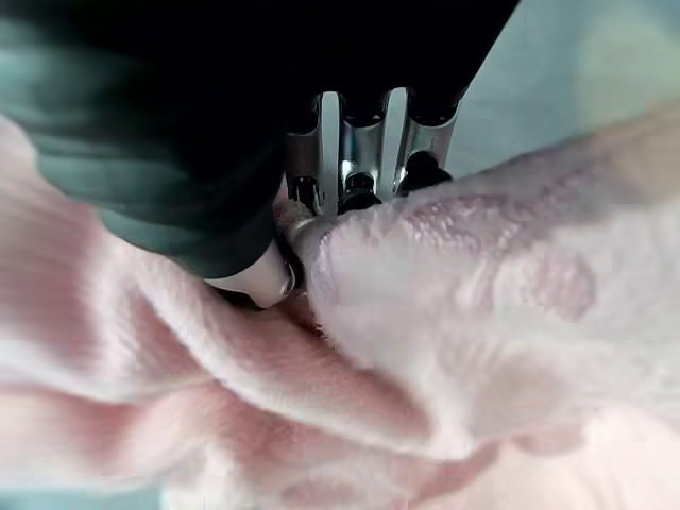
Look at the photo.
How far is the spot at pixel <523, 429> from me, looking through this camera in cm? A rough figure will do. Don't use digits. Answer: fifteen centimetres
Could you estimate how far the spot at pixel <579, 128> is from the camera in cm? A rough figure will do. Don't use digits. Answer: eighteen centimetres
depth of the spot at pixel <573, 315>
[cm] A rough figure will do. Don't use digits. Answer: thirteen centimetres
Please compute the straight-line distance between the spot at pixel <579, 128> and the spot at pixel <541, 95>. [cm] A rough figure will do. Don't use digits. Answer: three centimetres
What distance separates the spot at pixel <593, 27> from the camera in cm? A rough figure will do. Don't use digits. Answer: seventeen centimetres
